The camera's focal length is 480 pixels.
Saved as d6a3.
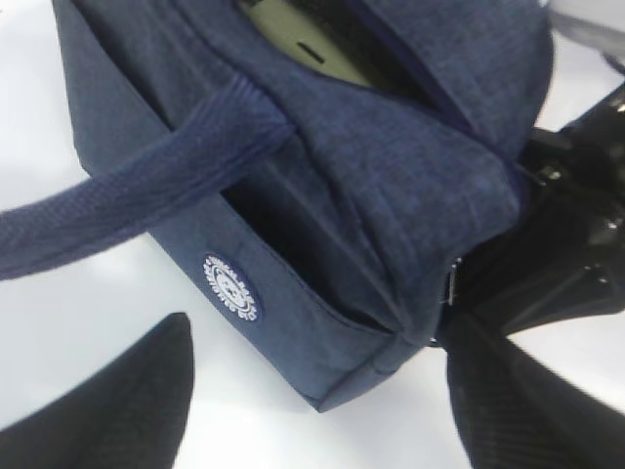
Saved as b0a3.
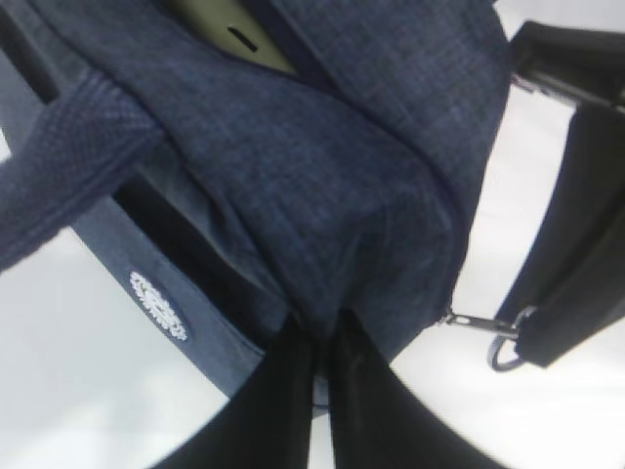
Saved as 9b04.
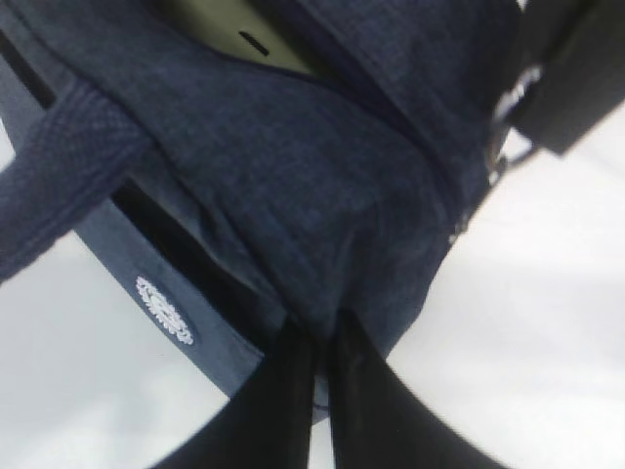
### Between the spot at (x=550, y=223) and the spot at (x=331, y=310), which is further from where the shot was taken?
The spot at (x=550, y=223)

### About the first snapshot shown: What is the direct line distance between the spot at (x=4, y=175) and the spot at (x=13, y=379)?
Roughly 11.7 centimetres

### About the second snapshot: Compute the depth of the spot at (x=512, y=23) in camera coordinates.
Roughly 35.5 centimetres

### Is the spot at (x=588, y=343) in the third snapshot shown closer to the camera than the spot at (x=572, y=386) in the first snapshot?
No

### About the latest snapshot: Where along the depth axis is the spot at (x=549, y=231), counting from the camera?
Roughly 27.4 centimetres

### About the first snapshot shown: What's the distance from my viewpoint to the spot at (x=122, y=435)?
Roughly 7.8 centimetres

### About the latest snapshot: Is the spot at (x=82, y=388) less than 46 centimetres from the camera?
Yes

